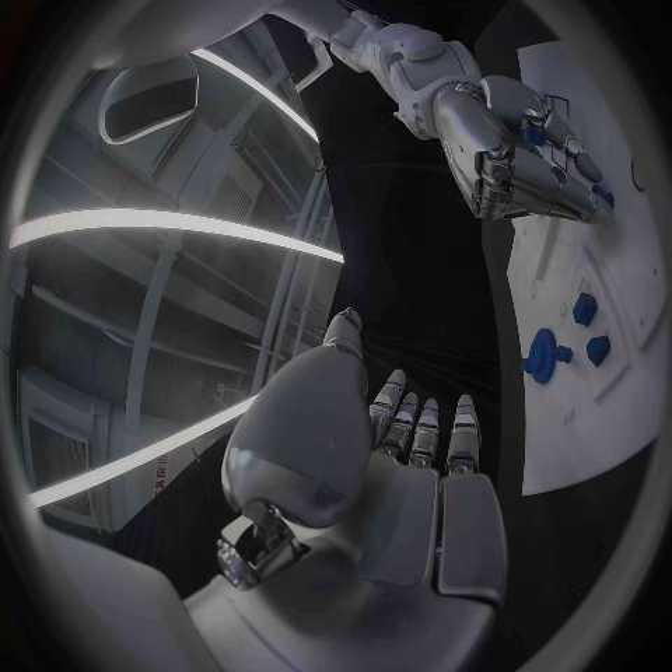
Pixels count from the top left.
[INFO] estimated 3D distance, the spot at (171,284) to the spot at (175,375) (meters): 0.9
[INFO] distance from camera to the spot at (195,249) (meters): 1.9
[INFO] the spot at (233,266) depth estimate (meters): 2.3
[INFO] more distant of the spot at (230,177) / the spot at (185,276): spot at (230,177)
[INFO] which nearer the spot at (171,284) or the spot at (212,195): spot at (171,284)
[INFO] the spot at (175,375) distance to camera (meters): 1.9
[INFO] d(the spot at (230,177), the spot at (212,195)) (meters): 0.4
